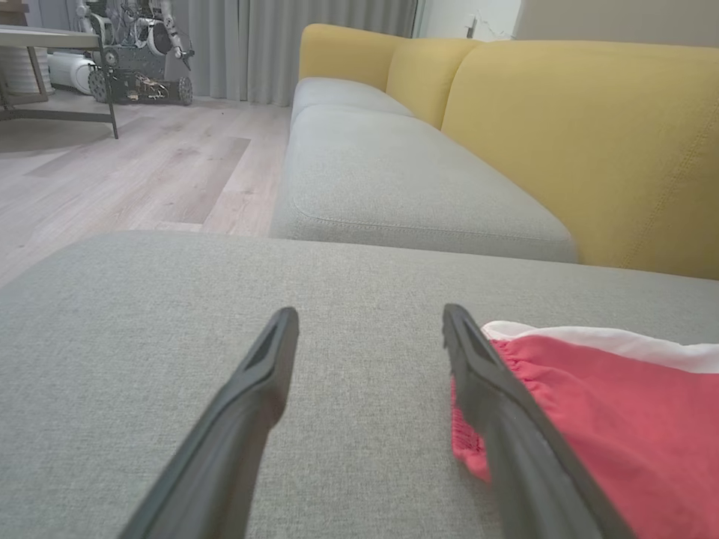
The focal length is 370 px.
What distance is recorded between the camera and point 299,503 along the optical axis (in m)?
0.174

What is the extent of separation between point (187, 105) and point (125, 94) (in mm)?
420

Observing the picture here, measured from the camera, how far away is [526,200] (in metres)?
0.758

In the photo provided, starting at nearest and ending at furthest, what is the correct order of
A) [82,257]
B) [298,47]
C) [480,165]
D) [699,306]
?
[82,257] < [699,306] < [480,165] < [298,47]

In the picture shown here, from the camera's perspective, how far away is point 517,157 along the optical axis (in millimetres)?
971

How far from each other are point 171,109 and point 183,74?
1.295 ft

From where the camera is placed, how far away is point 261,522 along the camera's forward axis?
16.5cm

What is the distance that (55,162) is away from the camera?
152.9 cm

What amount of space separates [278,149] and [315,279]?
196.8cm

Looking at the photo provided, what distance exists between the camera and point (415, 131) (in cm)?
119.2

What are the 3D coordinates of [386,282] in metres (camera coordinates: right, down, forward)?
(0.026, 0.013, 0.356)

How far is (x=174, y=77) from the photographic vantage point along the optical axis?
2.887 meters

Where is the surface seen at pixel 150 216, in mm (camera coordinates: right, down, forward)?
(-691, -174, 1223)

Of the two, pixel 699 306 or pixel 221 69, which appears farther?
pixel 221 69

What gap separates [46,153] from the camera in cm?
160.3

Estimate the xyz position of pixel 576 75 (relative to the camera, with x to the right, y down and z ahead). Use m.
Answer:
(0.480, -0.431, 0.801)

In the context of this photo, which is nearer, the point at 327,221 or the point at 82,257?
the point at 82,257

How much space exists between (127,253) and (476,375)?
1.258 ft

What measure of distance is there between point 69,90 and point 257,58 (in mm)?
1487

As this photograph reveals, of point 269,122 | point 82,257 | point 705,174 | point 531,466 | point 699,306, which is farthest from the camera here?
point 269,122

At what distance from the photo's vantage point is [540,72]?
0.924 metres

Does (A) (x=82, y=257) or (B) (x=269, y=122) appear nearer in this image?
(A) (x=82, y=257)

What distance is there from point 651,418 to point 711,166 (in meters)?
0.542
